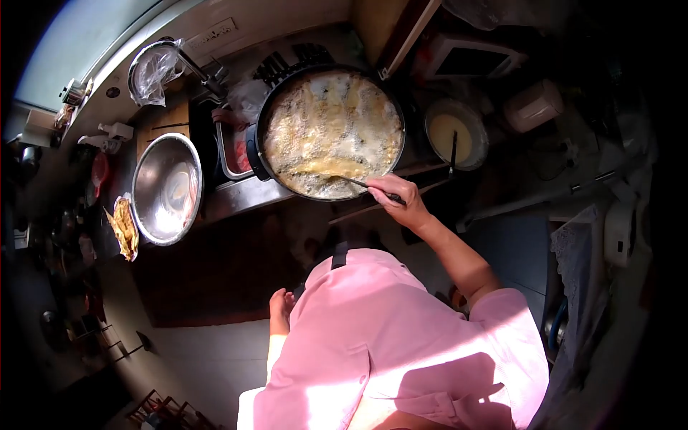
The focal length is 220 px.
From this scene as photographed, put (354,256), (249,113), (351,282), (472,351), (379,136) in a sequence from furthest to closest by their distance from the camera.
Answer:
(249,113)
(379,136)
(354,256)
(351,282)
(472,351)

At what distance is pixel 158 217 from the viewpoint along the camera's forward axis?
622mm

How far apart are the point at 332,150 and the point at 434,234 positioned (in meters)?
0.32

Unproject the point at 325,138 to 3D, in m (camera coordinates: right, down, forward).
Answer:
(-0.012, -0.195, 0.546)

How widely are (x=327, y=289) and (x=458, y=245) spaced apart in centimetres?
25.6

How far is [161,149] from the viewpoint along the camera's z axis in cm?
64.1

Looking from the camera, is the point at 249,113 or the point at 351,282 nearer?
the point at 351,282

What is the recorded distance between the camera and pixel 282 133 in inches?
21.70

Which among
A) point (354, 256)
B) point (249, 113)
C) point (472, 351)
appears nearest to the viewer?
point (472, 351)

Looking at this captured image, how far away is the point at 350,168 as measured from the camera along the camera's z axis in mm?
545

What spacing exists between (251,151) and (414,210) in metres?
0.42

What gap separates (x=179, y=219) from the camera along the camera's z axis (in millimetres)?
645

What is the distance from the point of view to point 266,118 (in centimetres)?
55.4

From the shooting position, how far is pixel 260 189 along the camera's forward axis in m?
0.65

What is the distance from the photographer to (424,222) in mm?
376

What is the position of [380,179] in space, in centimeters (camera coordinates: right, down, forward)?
(9.3, -6.3, 39.4)

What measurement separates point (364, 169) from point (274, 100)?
1.064 feet

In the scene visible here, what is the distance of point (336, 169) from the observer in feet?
1.80

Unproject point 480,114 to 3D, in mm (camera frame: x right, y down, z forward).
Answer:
(502, -332, 552)

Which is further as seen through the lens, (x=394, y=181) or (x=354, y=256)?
(x=354, y=256)

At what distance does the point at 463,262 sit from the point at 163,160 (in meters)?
0.97

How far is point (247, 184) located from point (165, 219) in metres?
0.35
